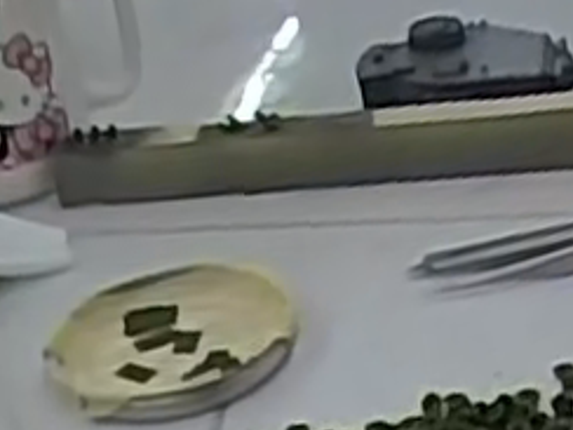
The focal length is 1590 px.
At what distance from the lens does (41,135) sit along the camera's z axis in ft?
2.112

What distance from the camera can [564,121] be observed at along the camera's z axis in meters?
0.594

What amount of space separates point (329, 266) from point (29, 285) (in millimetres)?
109

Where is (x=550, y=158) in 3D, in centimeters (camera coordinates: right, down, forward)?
(10.1, -2.1, 60.4)

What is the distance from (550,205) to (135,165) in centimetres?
16.4

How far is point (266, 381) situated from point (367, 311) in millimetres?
47

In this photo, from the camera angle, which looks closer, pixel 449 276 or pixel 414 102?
pixel 449 276

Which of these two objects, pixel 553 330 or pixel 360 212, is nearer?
pixel 553 330

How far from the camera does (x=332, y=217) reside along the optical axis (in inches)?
23.83

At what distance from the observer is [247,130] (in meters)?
0.611

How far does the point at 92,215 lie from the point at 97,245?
0.023m

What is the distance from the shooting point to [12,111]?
631mm

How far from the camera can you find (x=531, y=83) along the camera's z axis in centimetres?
62.5

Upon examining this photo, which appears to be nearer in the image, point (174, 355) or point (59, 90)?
point (174, 355)

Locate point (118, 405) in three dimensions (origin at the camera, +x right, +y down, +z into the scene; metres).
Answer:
(-0.051, 0.058, 0.497)

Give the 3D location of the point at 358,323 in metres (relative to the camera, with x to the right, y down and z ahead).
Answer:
(0.024, 0.035, 0.524)

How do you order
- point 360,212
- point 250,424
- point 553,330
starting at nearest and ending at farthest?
point 250,424 → point 553,330 → point 360,212

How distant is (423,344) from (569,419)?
0.084m

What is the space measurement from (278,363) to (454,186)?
0.134 m

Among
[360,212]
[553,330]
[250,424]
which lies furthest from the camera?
[360,212]

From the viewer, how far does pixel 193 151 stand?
0.619 metres

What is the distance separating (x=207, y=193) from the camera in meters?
0.627

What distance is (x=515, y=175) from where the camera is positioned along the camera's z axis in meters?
0.601
